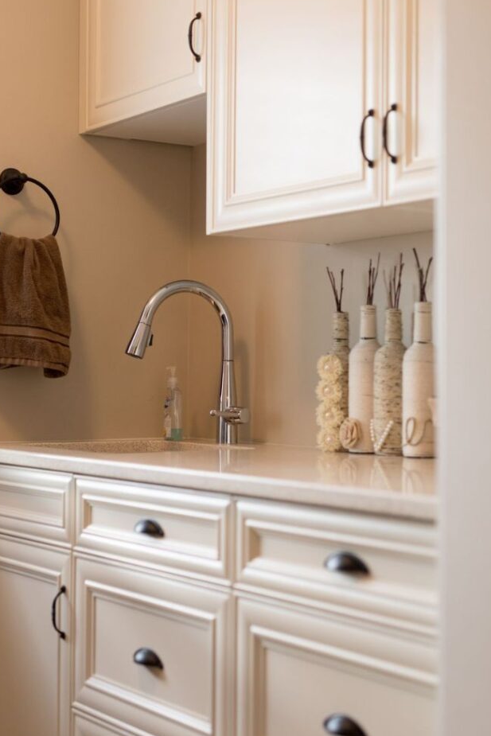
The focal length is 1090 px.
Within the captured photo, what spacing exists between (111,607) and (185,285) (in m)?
0.89

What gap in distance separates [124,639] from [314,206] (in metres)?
0.90

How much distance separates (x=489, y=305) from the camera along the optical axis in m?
1.19

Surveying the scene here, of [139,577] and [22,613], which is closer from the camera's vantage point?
[139,577]

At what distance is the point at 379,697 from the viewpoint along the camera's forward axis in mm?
1517

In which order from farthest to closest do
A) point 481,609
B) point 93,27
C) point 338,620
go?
point 93,27
point 338,620
point 481,609

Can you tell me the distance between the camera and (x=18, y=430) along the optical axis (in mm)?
2780

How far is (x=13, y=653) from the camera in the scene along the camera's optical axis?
8.02ft

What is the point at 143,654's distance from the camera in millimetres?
1998

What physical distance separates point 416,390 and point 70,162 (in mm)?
1229

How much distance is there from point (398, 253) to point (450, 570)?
1226mm

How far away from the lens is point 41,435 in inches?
111

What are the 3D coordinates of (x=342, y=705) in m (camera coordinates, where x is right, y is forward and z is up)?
(0.14, 1.58, -0.49)

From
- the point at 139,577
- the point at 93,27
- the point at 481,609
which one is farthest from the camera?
the point at 93,27

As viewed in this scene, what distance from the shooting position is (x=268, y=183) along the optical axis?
7.23 ft

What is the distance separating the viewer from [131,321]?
117 inches

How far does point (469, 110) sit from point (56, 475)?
4.43ft

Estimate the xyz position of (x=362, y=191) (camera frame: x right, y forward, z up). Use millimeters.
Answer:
(212, 1984, 321)

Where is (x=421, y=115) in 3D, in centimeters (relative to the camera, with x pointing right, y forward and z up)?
(30, 187, 43)

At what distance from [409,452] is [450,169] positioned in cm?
101

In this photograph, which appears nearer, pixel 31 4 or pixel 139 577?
pixel 139 577

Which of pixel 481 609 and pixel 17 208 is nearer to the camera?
pixel 481 609

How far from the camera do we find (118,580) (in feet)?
6.85
